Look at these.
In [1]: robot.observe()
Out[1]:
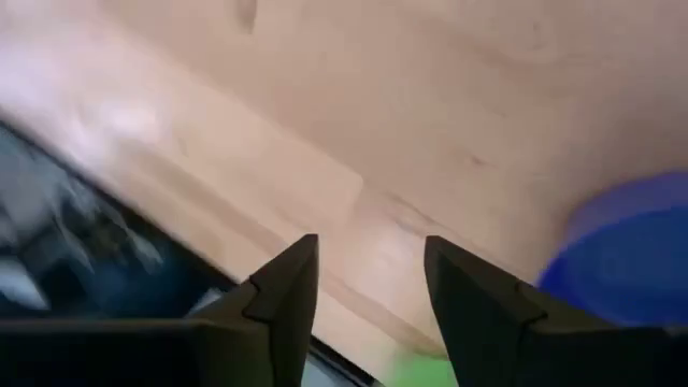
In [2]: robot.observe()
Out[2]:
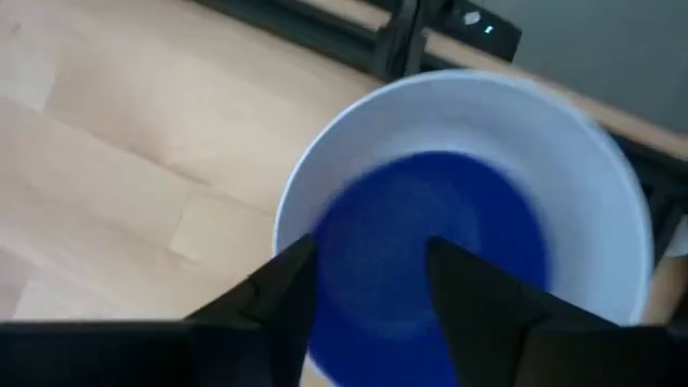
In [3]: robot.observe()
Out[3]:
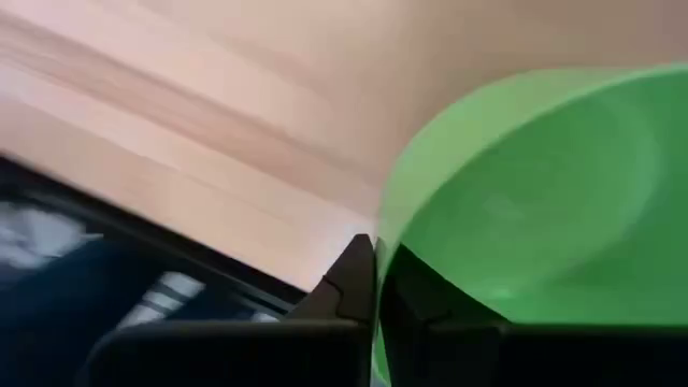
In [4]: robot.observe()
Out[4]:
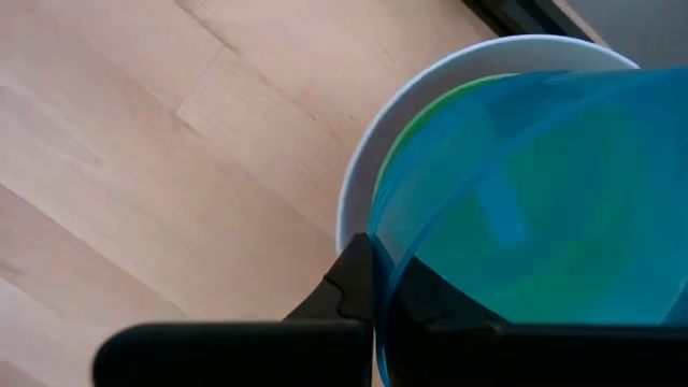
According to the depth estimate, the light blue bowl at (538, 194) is 13 centimetres from the camera.
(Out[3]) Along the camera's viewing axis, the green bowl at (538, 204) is 14 centimetres out.
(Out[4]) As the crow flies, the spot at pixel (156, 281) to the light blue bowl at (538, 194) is 21 centimetres.
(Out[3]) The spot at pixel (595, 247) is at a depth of 14 centimetres.
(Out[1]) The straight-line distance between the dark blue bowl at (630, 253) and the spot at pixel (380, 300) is 16 centimetres.
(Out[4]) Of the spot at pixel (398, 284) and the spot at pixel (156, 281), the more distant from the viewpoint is the spot at pixel (156, 281).
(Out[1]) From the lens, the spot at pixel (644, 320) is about 18 centimetres away.
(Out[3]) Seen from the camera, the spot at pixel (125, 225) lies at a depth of 22 centimetres.
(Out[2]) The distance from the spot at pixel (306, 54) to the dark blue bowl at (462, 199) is 13 centimetres.
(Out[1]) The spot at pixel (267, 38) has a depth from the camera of 20 centimetres.
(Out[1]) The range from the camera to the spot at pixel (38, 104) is 35 centimetres.
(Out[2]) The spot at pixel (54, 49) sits 22 centimetres from the camera.
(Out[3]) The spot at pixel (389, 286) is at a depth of 8 centimetres.
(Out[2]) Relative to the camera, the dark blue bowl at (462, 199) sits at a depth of 19 centimetres.
